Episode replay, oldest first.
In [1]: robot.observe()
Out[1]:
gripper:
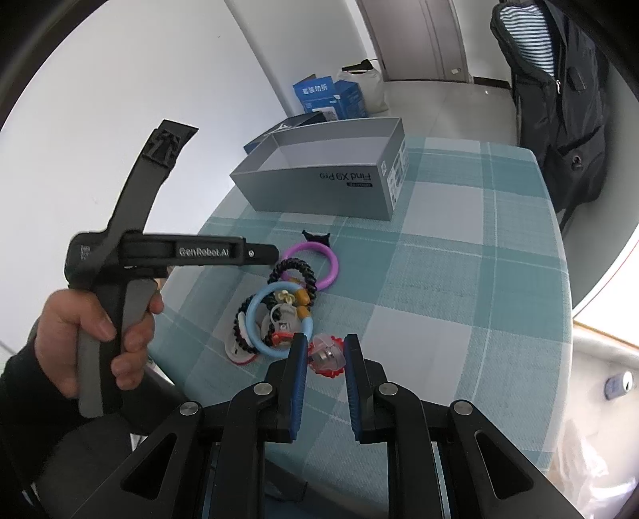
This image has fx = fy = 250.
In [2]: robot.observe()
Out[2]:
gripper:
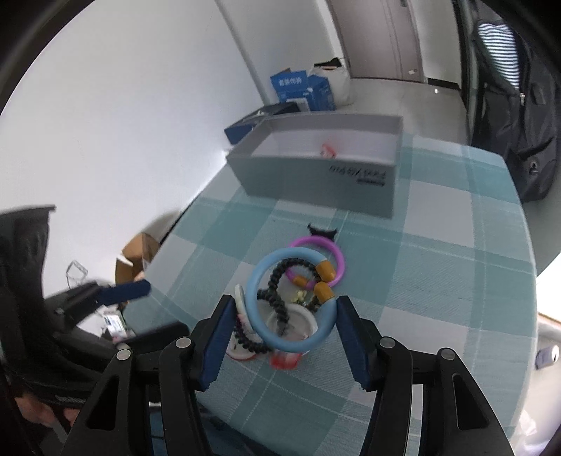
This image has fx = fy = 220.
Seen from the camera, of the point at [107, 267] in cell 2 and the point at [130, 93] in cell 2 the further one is the point at [107, 267] in cell 2.
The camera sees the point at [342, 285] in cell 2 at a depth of 0.17 m.
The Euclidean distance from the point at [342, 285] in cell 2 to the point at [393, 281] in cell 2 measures 0.04 m.
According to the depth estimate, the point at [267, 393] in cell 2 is 0.14 m from the camera.
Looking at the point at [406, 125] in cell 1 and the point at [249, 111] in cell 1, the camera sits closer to the point at [249, 111] in cell 1.
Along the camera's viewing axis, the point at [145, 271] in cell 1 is 0.12 m out.
